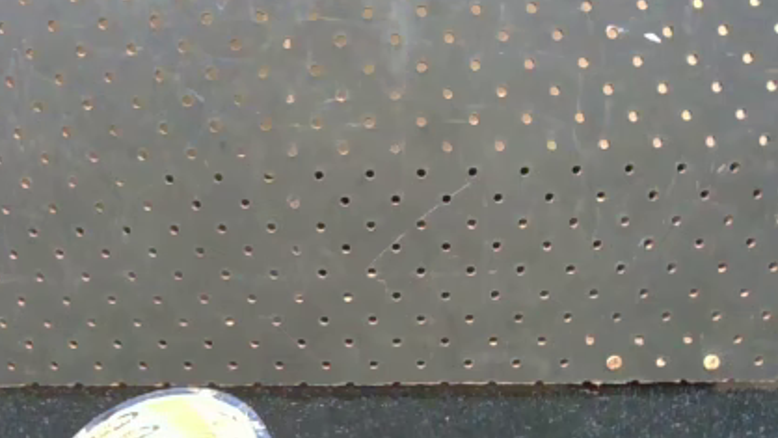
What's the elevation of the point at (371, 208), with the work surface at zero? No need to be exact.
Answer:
4 inches.
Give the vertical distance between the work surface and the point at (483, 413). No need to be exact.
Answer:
0 inches.
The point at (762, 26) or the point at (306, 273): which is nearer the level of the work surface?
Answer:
The point at (306, 273).
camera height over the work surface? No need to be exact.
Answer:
9 inches.
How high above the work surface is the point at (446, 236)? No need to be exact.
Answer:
3 inches.
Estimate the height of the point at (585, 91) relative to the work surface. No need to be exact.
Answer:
6 inches.
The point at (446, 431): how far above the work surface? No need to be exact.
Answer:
0 inches.
